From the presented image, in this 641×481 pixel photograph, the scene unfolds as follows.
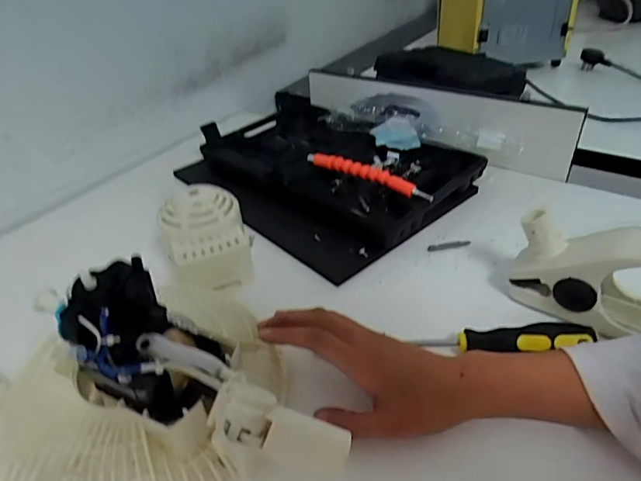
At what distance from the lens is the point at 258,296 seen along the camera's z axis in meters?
0.49

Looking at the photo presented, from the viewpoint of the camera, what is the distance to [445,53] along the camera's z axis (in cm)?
87.0

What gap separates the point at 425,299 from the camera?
1.542 ft

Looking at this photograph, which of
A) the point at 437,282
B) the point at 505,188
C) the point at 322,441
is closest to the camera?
the point at 322,441

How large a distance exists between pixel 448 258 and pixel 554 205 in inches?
7.50

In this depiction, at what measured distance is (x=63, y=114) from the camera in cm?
60.8

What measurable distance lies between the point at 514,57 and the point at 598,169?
0.36 m

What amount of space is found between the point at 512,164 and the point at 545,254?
0.25 metres

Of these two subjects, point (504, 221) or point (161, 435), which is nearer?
point (161, 435)

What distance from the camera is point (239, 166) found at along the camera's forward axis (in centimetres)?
63.7

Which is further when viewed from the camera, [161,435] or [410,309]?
[410,309]

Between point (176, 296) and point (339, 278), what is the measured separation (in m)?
0.16

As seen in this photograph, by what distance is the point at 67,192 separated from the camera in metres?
0.63

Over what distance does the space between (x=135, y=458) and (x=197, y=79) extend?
0.64 m

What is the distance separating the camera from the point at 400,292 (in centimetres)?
47.2

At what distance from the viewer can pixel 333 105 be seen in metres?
0.75

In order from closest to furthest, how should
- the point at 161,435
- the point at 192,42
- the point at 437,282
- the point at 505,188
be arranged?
the point at 161,435, the point at 437,282, the point at 505,188, the point at 192,42

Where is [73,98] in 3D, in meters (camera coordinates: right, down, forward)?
(-0.323, -0.186, 0.618)

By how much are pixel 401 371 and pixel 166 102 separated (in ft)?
1.93

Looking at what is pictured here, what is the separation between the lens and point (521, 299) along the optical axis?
0.44 metres

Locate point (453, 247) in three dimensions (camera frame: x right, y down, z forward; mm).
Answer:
(144, 7, 511)

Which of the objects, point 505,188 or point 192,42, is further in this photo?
point 192,42

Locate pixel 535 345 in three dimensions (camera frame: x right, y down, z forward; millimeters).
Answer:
(170, 83, 376)
